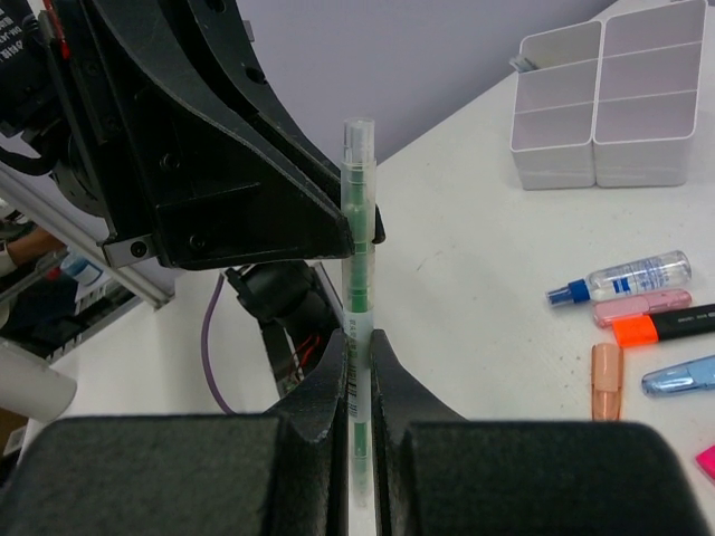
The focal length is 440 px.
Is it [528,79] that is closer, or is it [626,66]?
[626,66]

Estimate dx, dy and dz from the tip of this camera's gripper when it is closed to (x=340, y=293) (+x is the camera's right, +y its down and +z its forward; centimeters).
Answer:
(-3.6, 0.9, 48.5)

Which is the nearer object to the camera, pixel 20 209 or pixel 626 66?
pixel 626 66

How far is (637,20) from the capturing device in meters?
0.496

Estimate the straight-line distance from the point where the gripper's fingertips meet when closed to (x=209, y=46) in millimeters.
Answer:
113

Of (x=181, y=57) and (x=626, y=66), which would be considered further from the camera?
(x=626, y=66)

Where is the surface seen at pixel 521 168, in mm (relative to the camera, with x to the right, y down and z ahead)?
(198, -137, 561)

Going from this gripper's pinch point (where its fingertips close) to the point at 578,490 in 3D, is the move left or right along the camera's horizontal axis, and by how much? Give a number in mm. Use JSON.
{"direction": "right", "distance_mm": 16}

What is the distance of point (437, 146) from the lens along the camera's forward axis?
73.7cm

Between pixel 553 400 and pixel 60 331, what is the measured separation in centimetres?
192.0

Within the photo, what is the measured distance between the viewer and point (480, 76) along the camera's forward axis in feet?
2.629

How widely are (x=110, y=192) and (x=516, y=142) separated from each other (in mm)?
506

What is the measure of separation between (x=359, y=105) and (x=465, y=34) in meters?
0.218

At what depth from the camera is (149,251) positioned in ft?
0.539

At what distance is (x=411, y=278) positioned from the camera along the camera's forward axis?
1.933 feet

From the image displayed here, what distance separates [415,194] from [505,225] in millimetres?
169

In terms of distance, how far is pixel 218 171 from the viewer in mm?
140

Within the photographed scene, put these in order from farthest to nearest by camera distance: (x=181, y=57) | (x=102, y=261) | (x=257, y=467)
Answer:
(x=102, y=261)
(x=181, y=57)
(x=257, y=467)

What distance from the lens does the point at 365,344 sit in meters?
0.123

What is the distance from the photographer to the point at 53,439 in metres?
0.033

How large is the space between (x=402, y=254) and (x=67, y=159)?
46.1 cm

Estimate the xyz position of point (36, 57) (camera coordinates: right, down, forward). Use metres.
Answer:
(-0.141, -0.093, 0.186)

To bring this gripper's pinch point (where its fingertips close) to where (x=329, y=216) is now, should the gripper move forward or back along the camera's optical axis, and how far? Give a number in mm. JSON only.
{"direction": "back", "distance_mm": 28}

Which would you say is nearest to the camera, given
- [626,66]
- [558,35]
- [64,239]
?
[626,66]

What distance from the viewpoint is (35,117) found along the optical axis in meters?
0.200

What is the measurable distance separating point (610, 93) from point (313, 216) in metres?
0.512

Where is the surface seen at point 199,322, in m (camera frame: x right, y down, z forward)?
(-0.277, 0.079, 0.728)
